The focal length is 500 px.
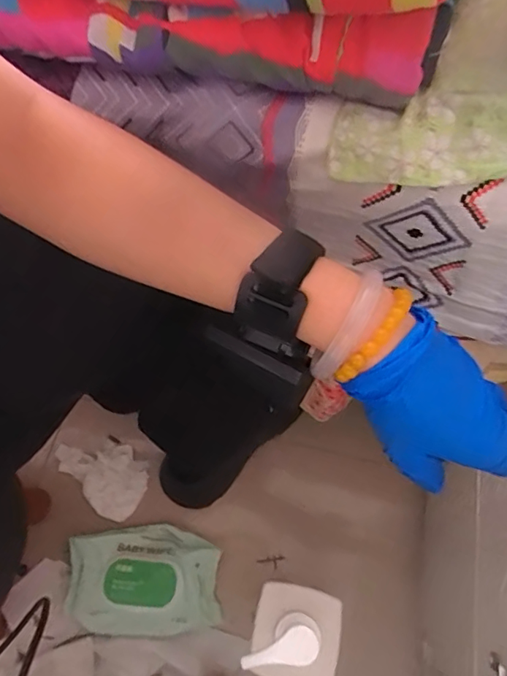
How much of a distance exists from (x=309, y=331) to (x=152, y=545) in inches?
20.37

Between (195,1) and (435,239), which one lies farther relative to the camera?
(435,239)

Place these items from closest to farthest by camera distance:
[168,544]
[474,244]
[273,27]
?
[273,27] < [474,244] < [168,544]

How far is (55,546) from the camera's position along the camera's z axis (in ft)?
2.245

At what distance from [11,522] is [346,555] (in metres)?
0.716

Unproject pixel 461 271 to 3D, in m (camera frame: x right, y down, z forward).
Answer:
(0.148, -0.048, 0.357)

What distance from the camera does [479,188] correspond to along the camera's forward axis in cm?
30.2

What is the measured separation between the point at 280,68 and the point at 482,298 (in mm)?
214

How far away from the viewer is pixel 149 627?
0.618 meters

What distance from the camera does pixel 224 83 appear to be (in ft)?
1.035

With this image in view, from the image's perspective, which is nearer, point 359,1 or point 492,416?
point 359,1

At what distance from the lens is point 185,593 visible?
62.7 centimetres

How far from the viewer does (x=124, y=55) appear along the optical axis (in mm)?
317

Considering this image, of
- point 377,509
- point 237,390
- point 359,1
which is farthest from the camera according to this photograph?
point 377,509

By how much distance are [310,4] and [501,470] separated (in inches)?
11.05

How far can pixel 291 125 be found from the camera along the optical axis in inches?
12.41

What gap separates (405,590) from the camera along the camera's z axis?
0.983 meters

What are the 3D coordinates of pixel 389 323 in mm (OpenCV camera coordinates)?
(67, -7, 247)

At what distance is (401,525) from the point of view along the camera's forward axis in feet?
3.352

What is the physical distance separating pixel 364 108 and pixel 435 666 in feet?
1.679

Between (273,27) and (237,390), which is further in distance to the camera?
(237,390)

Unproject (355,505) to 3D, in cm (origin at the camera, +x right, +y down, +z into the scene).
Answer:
(22.0, 36.2, 108.4)

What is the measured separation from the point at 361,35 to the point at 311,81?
0.036 m
